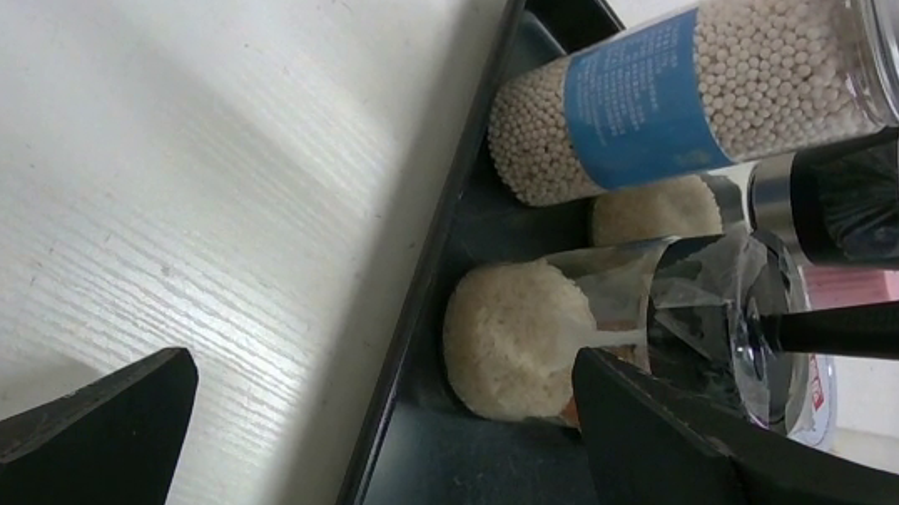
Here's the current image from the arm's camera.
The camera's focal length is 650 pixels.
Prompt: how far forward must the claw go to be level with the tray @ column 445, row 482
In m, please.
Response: 0.018 metres.

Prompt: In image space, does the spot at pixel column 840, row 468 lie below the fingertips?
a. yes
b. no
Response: a

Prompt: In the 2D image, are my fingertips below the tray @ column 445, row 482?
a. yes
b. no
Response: b

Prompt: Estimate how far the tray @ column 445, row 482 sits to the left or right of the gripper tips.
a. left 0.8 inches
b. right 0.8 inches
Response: b

